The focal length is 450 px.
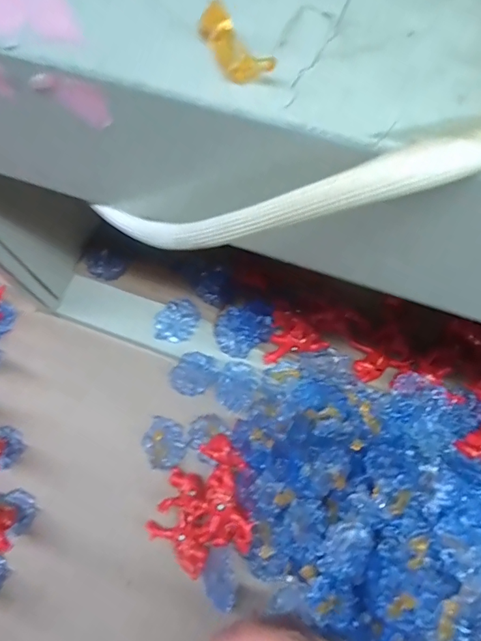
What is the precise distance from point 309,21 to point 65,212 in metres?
0.295

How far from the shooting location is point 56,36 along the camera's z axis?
114 mm

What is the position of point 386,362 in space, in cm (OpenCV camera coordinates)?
(10.9, 3.1, 34.0)

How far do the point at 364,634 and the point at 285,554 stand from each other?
0.067m

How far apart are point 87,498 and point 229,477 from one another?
163 millimetres

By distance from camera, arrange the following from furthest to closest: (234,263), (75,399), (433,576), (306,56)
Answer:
(75,399), (234,263), (433,576), (306,56)

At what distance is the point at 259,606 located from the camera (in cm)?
30.3

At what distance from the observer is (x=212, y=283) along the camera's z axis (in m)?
0.367

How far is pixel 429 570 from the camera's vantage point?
277 mm

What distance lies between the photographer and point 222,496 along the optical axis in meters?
0.303

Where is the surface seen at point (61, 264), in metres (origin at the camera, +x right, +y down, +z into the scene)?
(-0.150, -0.047, 0.381)

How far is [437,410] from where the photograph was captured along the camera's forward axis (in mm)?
320

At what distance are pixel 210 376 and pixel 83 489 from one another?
0.157 m

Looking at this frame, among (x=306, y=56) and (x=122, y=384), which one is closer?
(x=306, y=56)

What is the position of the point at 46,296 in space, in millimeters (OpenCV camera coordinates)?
(-158, -20, 371)

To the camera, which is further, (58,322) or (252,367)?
(58,322)

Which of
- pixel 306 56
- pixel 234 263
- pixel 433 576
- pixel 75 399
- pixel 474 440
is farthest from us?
pixel 75 399

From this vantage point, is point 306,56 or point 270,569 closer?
point 306,56

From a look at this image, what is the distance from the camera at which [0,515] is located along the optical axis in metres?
0.307

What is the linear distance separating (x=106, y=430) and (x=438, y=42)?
38.5 cm

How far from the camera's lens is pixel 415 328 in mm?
349

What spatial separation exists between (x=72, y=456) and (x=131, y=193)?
0.310 m

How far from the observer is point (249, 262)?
364mm
